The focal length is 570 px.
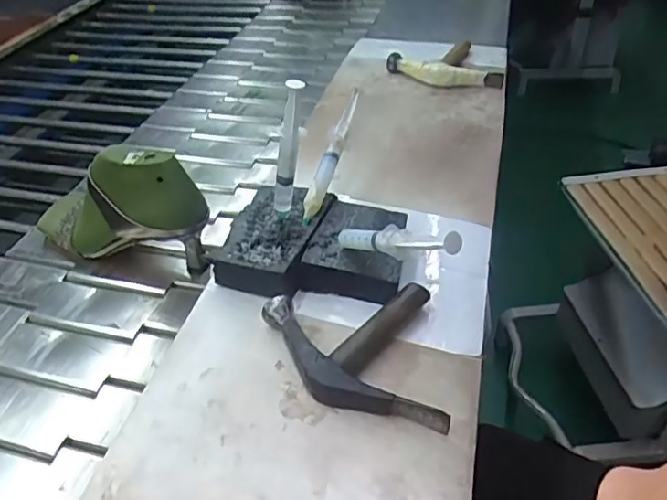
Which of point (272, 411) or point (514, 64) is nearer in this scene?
point (272, 411)

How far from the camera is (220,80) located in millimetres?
1047

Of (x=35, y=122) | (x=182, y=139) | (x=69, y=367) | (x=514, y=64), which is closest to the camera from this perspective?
(x=69, y=367)

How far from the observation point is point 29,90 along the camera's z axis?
1.069 m

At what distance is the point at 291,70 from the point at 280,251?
0.663 m

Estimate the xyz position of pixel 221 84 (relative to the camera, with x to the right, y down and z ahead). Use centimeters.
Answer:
(-20.5, -30.3, 103.5)

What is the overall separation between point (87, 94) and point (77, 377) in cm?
71.1

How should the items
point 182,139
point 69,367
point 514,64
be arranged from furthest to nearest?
point 514,64
point 182,139
point 69,367

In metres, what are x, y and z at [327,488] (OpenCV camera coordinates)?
(-0.004, 0.157, 0.378)

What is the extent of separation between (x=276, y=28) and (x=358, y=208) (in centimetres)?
82.5

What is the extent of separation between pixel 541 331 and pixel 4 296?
107.3 centimetres

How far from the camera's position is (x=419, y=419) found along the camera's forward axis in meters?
0.410

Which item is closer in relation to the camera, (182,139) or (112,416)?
(112,416)

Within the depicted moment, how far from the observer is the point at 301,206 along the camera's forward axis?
562mm

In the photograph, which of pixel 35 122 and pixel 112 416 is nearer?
pixel 112 416

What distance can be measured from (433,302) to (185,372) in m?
0.217

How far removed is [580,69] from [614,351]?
4.852 ft

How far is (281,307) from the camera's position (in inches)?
18.57

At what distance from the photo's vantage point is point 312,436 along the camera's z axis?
1.346 feet

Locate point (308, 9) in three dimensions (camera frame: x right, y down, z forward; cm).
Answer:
(-5.8, -55.7, 131.4)

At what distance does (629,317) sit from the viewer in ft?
3.850

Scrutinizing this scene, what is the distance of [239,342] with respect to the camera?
0.478 metres

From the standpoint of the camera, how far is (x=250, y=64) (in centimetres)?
107.8
